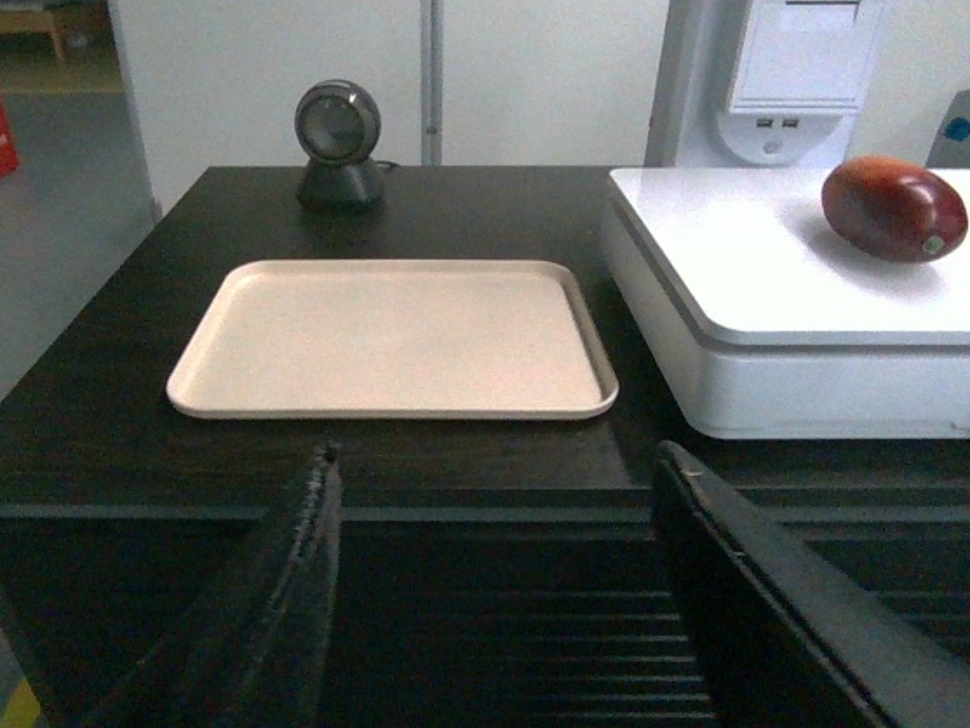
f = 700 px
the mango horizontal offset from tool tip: right: 27 cm
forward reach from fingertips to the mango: 32 cm
